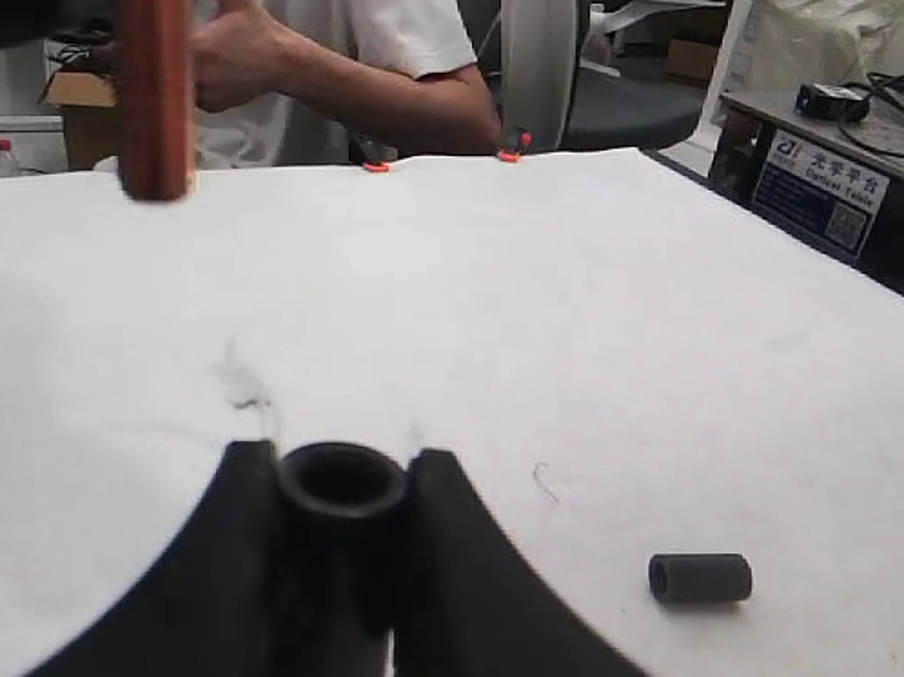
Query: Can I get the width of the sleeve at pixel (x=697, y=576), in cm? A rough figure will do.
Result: 2 cm
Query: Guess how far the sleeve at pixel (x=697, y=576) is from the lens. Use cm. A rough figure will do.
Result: 33 cm
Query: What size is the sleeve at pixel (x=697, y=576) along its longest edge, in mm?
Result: 38 mm
